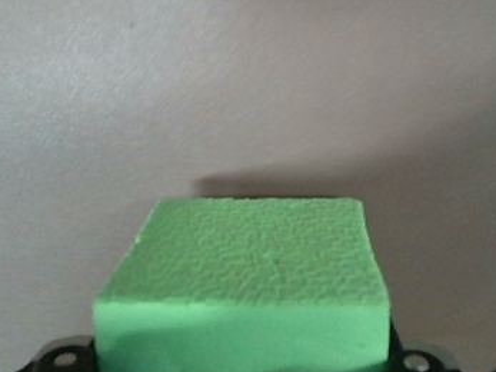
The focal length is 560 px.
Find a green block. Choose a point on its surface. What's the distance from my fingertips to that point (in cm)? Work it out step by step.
Where the fingertips would meet: pixel (255, 327), depth ≈ 16.4 cm
Green block: pixel (243, 315), depth ≈ 11.4 cm
Forward = object depth − fingertip depth = 11.4 − 16.4 = -5.0 cm
Right of the fingertips ≈ 0.1 cm
Down from the fingertips ≈ -2.2 cm
Straight-line distance = √(forward² + right² + down²) = √((-5.0)² + 0.1² + (-2.2)²) = 5.5 cm
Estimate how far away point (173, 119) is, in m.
0.18
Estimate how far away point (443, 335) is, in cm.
18.6
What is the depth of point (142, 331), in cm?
11.4
